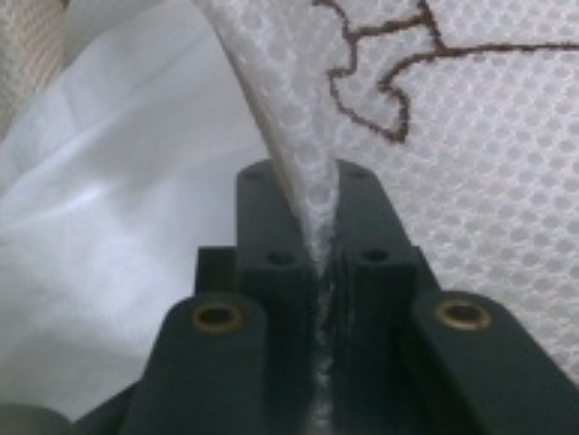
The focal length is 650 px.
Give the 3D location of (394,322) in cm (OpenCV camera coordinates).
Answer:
(1.2, 1.2, 7.9)

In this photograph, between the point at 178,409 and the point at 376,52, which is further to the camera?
the point at 376,52

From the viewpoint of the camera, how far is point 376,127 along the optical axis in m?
0.127

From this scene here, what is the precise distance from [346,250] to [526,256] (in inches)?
2.08

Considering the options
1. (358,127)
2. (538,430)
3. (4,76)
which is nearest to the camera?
(538,430)

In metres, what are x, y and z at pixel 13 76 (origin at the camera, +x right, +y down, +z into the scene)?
(-0.092, -0.047, 0.208)

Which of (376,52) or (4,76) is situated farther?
(4,76)

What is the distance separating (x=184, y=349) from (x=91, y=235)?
0.097m

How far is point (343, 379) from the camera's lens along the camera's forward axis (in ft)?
0.267

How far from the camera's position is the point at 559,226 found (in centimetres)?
11.9

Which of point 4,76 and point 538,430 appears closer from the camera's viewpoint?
point 538,430

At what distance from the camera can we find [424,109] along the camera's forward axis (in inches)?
5.05

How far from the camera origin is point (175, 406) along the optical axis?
0.190ft

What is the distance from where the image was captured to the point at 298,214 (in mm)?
90

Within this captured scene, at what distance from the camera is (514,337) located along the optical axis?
0.070 metres

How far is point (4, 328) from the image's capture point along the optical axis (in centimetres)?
16.3

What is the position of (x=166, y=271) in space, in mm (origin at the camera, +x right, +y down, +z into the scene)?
(-28, 12, 148)

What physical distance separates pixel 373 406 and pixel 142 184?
91 mm

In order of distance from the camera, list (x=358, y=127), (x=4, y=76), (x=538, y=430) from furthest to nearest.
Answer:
(x=4, y=76), (x=358, y=127), (x=538, y=430)

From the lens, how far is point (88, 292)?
154mm

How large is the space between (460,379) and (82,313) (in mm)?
112

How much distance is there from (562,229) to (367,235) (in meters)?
0.052
